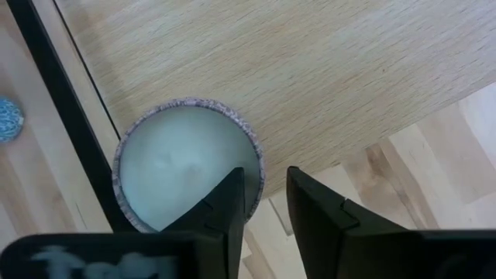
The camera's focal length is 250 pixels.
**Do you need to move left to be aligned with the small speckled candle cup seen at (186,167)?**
yes

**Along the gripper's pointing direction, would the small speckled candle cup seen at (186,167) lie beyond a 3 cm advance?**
no

